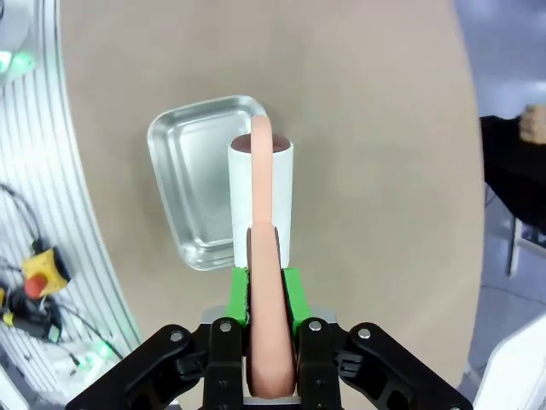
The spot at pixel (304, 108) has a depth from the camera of 0.38 metres.
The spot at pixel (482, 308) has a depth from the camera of 1.63 metres.
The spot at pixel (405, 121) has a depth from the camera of 0.40 metres.
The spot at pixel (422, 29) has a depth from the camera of 0.37 metres.
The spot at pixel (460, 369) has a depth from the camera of 0.54 metres.
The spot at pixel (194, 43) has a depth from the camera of 0.34 metres.
